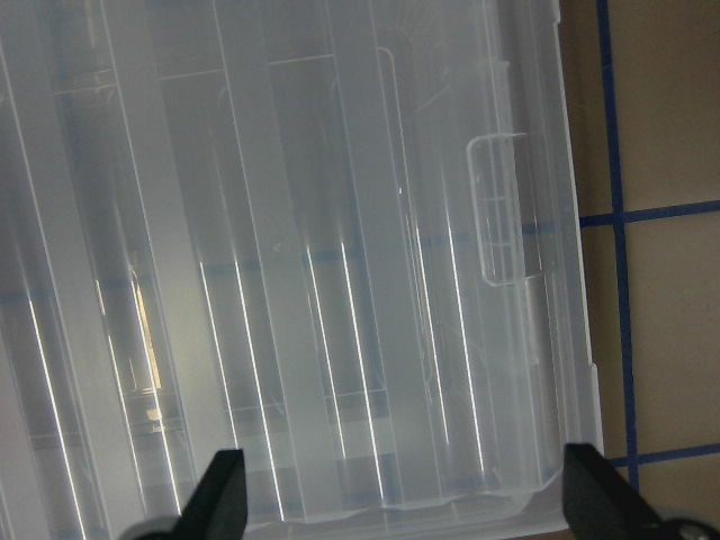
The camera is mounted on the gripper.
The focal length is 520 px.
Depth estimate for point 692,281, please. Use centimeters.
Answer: Point 692,281 sits about 49.2 cm away.
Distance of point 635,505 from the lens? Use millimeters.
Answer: Roughly 112 mm.
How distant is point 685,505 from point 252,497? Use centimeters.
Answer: Estimated: 43.4 cm.
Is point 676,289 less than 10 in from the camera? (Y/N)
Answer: N
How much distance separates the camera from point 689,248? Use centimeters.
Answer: Close to 48.7 cm.
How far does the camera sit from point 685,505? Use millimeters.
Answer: Close to 528 mm.
